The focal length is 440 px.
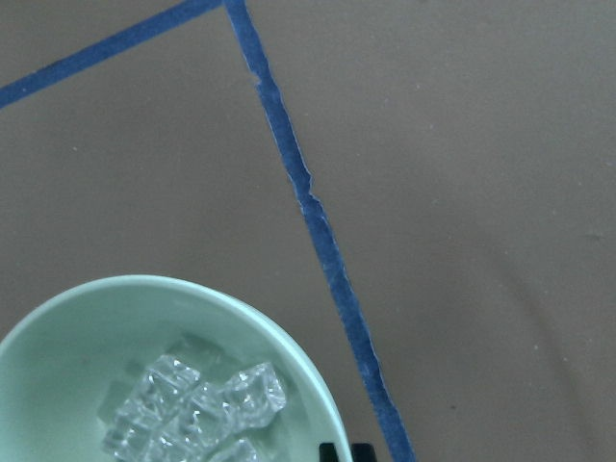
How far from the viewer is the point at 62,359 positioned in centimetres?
18.4

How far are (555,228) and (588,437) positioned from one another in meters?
0.087

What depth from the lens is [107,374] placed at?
19.1 centimetres

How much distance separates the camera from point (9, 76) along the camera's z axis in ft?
0.732

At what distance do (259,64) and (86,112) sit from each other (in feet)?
0.290

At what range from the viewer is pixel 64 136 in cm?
21.8

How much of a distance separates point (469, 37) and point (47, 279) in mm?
226

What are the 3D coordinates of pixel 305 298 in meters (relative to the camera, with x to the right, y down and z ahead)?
(-0.002, 0.031, 0.199)

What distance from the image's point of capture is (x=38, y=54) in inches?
8.71

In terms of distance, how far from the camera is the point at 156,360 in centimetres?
19.4

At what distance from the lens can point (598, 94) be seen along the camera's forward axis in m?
0.187

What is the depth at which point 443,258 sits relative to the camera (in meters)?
0.192

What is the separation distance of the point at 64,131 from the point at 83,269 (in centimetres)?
6.8

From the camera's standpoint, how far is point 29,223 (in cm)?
21.9

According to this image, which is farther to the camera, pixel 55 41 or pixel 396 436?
pixel 55 41

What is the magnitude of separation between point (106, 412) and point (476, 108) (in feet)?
0.683

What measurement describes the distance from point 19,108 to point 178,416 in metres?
0.169

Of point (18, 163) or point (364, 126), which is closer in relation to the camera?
point (364, 126)

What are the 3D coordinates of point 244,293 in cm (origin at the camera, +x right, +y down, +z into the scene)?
(-2.9, 2.9, 20.3)

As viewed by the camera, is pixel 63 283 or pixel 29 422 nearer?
pixel 29 422

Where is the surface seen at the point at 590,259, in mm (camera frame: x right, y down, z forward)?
(117, 12, 185)
